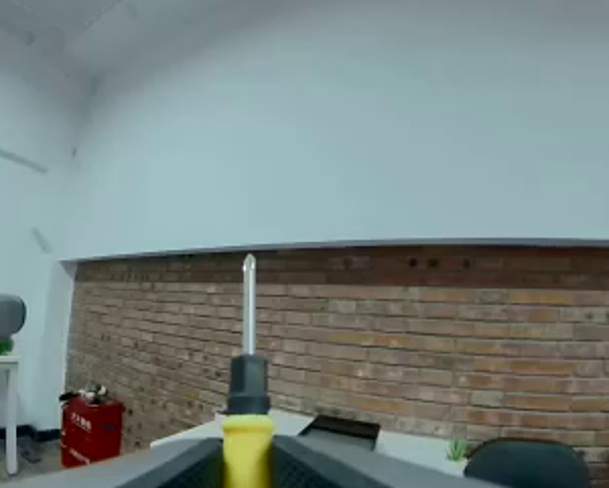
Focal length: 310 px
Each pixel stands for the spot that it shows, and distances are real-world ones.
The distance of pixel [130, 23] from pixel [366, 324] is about 102 inches.
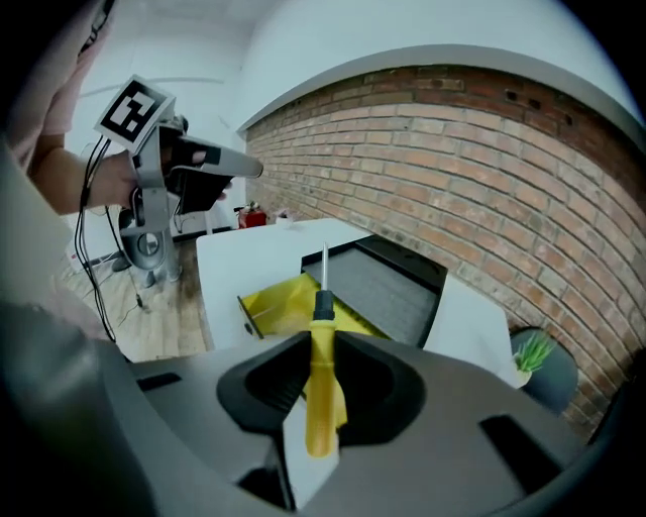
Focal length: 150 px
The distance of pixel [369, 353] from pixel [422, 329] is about 6 inches.
